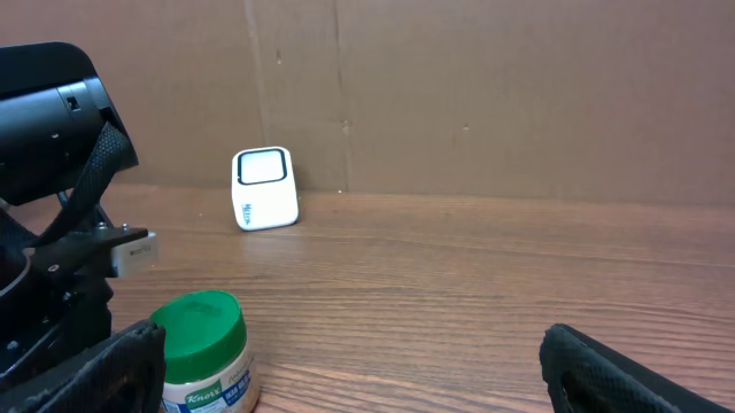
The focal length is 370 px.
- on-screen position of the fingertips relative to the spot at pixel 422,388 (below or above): Above
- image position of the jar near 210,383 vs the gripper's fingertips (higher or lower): Lower
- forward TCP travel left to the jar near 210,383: 9.9 centimetres
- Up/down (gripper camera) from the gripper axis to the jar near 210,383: Down
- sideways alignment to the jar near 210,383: 10.1 centimetres left
